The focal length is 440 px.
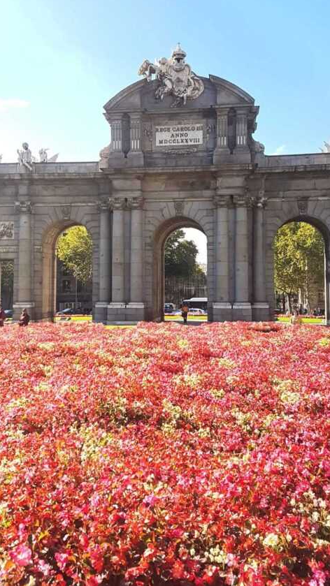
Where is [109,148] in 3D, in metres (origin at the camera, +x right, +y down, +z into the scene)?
(-4.00, -10.44, 30.97)

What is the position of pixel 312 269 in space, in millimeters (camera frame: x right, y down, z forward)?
(19187, -3056, 56767)

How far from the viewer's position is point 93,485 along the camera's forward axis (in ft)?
16.2

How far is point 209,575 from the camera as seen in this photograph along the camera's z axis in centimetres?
374

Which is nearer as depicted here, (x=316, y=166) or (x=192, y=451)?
(x=192, y=451)

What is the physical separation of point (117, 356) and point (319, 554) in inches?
392

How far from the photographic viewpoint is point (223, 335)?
1861cm

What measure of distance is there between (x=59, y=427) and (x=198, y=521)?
375cm

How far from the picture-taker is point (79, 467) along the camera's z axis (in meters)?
5.41

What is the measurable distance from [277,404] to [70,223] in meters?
27.8

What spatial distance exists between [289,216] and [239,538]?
28.6 metres

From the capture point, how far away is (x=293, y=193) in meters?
30.3

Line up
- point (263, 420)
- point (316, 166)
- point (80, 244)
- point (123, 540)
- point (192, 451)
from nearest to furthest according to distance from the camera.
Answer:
1. point (123, 540)
2. point (192, 451)
3. point (263, 420)
4. point (316, 166)
5. point (80, 244)

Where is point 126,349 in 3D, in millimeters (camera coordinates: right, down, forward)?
(-1278, 1882, 14693)

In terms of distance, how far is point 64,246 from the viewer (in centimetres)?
6844

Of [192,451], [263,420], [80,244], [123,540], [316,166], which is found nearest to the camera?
[123,540]

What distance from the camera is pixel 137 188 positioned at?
3019cm

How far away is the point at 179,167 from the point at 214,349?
18.3m

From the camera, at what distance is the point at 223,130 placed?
2931 cm

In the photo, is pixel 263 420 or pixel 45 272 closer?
pixel 263 420

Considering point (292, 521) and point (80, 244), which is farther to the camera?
point (80, 244)

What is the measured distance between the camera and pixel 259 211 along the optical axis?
3007 cm

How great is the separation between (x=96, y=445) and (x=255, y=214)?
85.3 feet
